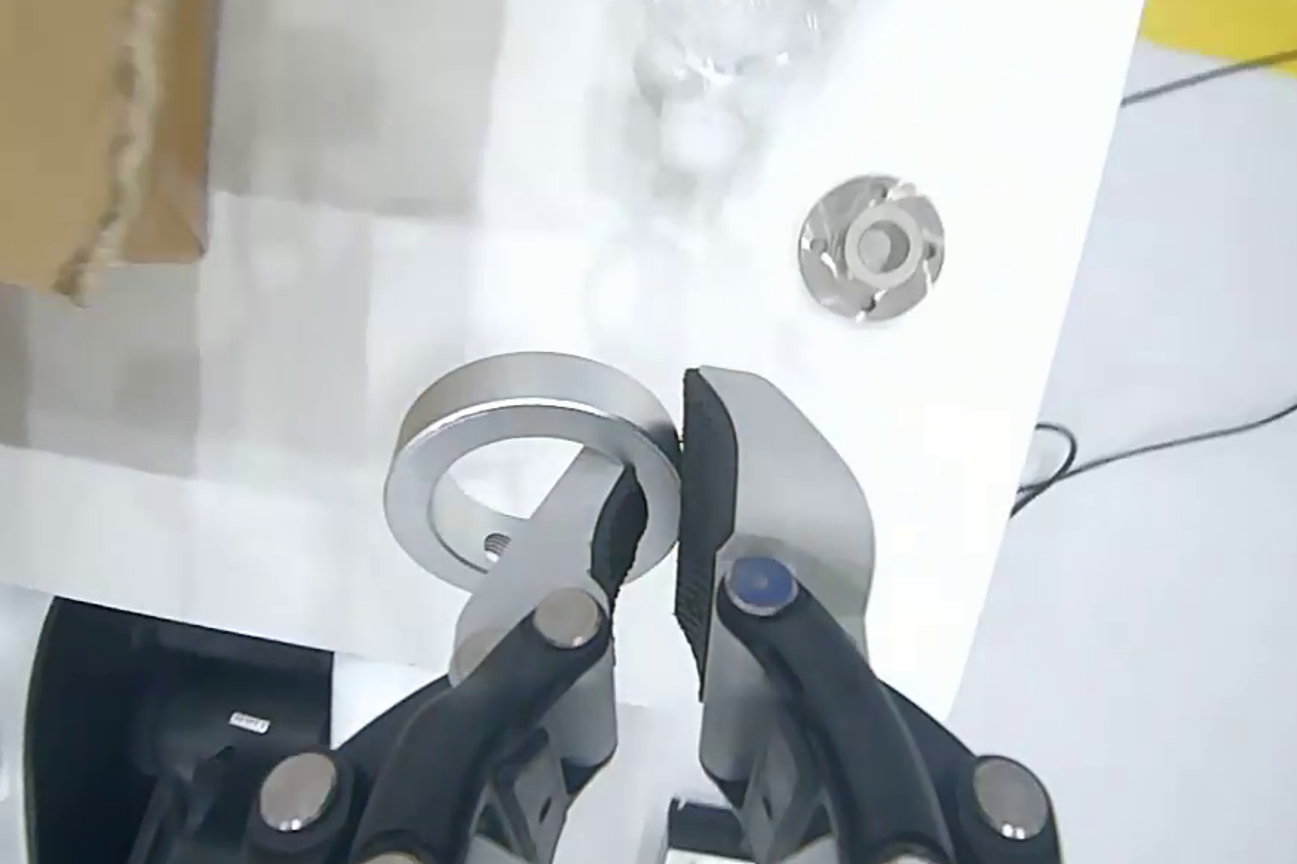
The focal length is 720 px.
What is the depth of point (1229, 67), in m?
0.86
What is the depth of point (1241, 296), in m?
0.90
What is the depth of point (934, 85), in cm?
28.0
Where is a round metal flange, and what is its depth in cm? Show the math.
Pixel: (870, 238)
Edge pixels: (871, 175), (871, 321)
Apparent size = 321 - 175 = 146 px
Actual size ~ 5.8 cm
Distance from the camera = focal length * actual size / apparent size = 720 * 5.8 / 146 = 28.6 cm
